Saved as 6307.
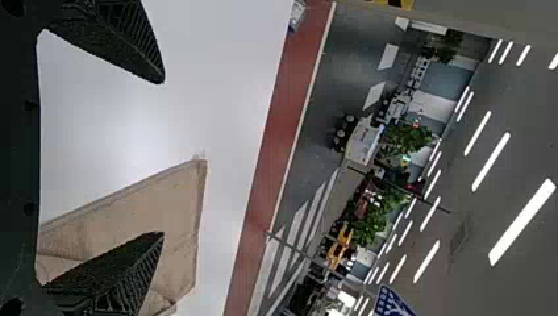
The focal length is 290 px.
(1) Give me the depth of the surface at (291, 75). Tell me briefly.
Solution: 253 cm or so.
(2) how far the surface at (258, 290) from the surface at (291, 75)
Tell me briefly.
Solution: Somewhere around 361 cm.
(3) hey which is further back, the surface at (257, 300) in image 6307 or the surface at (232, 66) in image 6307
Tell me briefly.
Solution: The surface at (257, 300) in image 6307, it's more distant.
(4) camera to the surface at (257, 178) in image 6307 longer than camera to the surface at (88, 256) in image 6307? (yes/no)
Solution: Yes
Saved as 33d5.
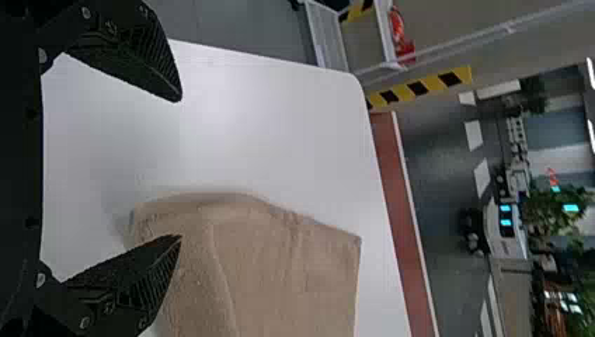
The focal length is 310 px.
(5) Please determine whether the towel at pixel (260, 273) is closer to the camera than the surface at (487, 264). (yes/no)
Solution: Yes
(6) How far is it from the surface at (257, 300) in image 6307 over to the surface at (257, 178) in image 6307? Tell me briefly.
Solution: Around 311 cm.
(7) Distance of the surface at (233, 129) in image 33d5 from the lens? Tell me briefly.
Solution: 30 cm from the camera.
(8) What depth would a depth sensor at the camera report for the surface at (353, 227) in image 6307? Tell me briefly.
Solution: About 982 cm.
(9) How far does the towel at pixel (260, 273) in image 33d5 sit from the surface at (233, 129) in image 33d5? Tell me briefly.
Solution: Around 14 cm.
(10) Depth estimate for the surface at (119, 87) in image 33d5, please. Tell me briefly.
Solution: 22 cm, roughly.
